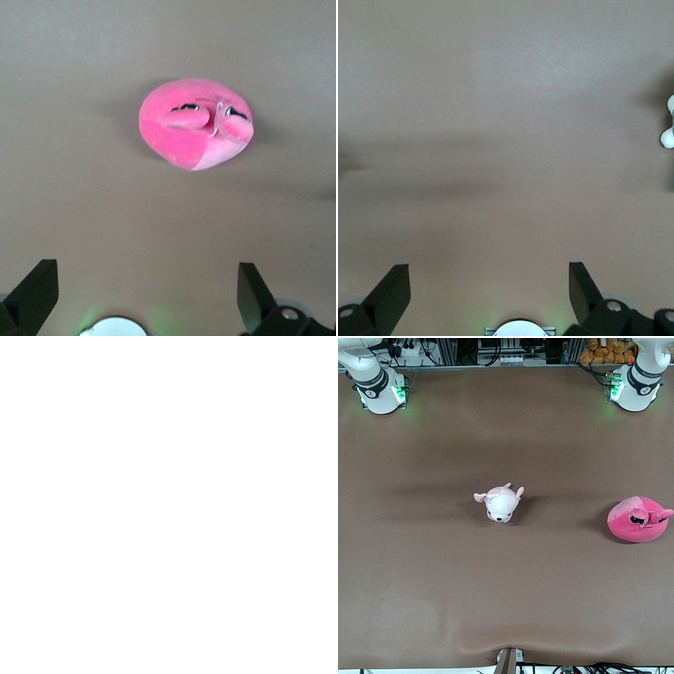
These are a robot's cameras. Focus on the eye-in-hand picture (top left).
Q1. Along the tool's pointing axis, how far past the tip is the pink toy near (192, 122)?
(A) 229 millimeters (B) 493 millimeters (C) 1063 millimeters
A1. (A) 229 millimeters

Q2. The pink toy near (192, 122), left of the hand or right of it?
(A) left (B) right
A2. (B) right

